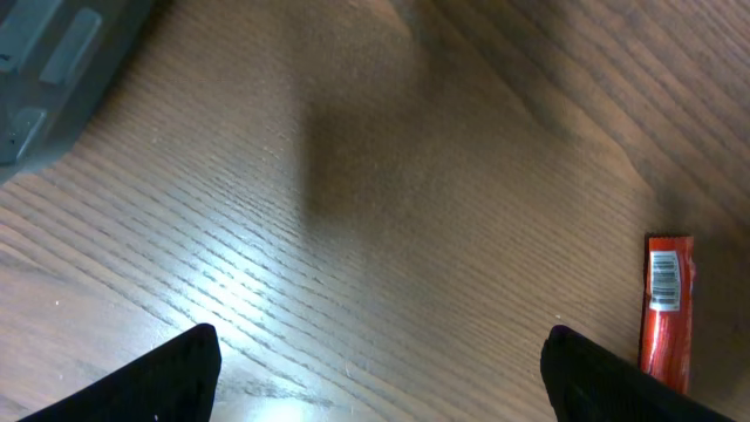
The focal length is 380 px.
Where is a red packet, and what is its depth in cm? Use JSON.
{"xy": [670, 270], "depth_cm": 21.4}
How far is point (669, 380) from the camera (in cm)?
22.3
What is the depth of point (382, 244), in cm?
19.6
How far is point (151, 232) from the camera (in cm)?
18.1
